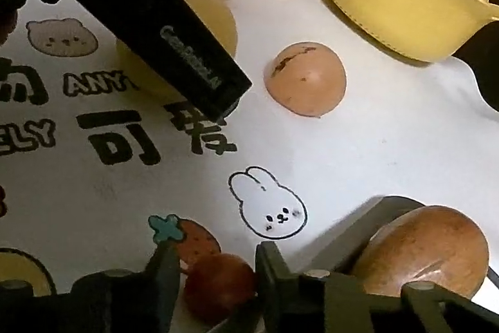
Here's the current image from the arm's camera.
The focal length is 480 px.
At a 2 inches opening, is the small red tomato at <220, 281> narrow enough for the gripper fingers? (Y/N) Y
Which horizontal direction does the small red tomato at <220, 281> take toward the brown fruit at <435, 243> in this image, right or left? right
